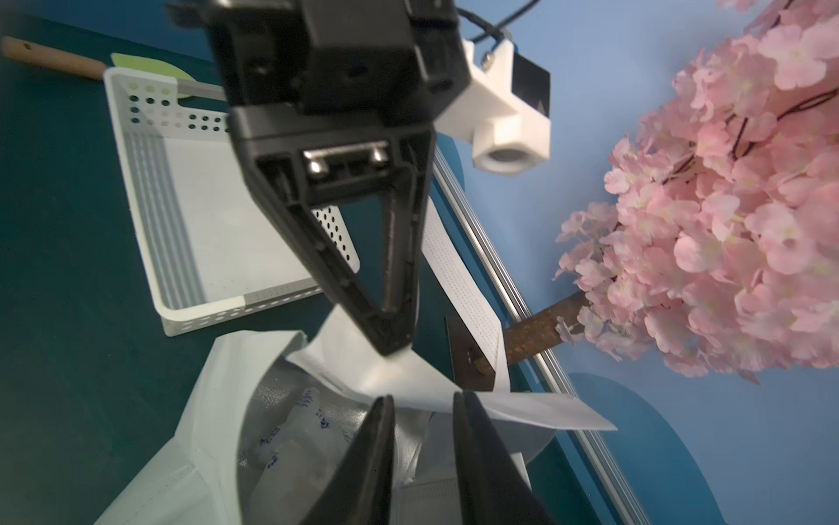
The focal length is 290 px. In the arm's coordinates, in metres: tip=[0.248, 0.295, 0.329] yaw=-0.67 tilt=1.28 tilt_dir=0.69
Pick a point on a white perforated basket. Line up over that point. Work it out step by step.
White perforated basket: at (223, 267)
Spot straight below the gripper: (434, 418)
Offset right in the picture ≈ -0.101 m
Offset up in the picture ≈ 0.212 m
Picture right, in the arm's axes = (cos(yaw), sin(yaw)) = (cos(-0.67), sin(-0.67)) = (0.784, -0.621)
Picture up, in the arm's axes = (-sin(yaw), cos(yaw)) = (0.621, 0.784)
Move = offset right * picture right + offset up * picture up = -0.101 * (0.784, -0.621) + 0.212 * (0.621, 0.784) = (0.052, 0.229) m
Target = tip + move = (0.248, 0.295) + (0.052, 0.229) = (0.300, 0.524) m
Distance to move = sqrt(0.052^2 + 0.229^2) = 0.235 m
Lined up to begin with (within 0.02 m)? 0.235 >= 0.02, so no
